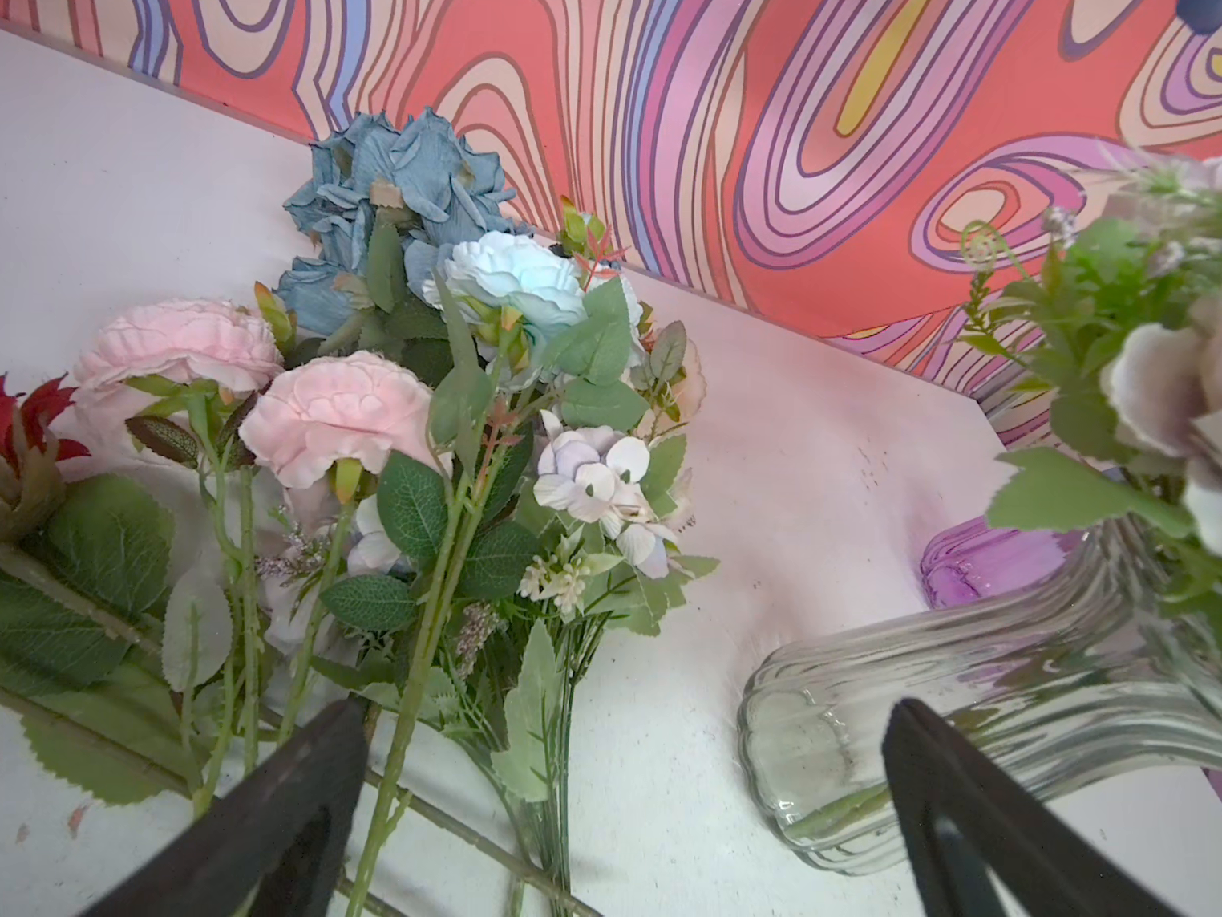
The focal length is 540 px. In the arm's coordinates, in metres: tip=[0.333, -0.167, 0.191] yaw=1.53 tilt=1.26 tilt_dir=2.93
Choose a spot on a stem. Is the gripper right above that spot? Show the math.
Stem: at (6, 557)
Where the gripper would land: (404, 866)
Error right in the picture ≈ -0.158 m
Error up in the picture ≈ 0.071 m
Picture right, in the arm's axes = (cos(yaw), sin(yaw)) = (cos(1.53), sin(1.53)) = (0.041, 0.999)
Picture up, in the arm's axes = (-sin(yaw), cos(yaw)) = (-0.999, 0.041)
Move = error right × picture right + error up × picture up = -0.158 × (0.041, 0.999) + 0.071 × (-0.999, 0.041) = (-0.077, -0.155) m
New position = tip + move = (0.333, -0.167) + (-0.077, -0.155) = (0.256, -0.322) m
Distance to move = √((-0.077)² + (-0.155)²) = 0.173 m
Lined up (within 0.02 m)? 0.173 ≥ 0.02, so no
